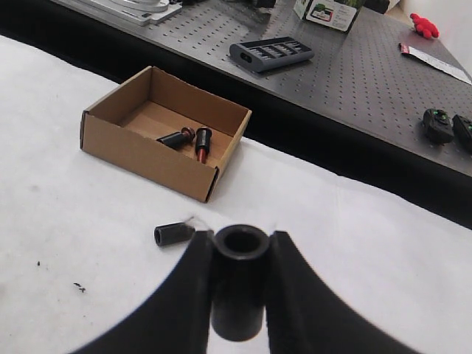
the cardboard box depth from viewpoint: 0.377 m
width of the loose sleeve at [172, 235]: 0.019 m
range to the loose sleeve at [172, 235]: 0.329 m
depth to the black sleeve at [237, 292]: 0.106 m
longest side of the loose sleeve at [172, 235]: 0.038 m
